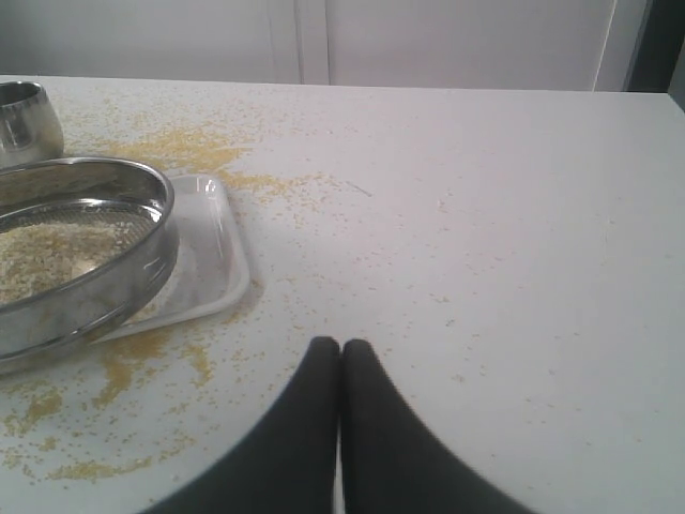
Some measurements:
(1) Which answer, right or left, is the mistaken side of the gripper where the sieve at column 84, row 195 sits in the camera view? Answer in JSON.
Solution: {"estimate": "right"}
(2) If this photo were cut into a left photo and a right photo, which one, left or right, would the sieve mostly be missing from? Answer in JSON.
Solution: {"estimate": "right"}
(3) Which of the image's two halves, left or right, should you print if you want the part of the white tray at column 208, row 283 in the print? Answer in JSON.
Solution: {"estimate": "left"}
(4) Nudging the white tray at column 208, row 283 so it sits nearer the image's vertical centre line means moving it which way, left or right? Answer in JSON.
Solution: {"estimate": "right"}
